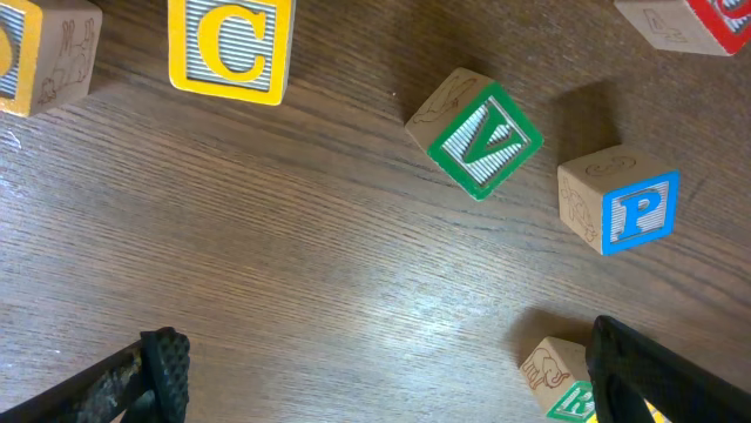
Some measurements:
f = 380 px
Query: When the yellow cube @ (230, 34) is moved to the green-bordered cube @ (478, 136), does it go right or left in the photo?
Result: Right
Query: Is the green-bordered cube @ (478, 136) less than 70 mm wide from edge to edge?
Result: Yes
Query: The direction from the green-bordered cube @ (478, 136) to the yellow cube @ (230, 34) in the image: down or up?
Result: Up
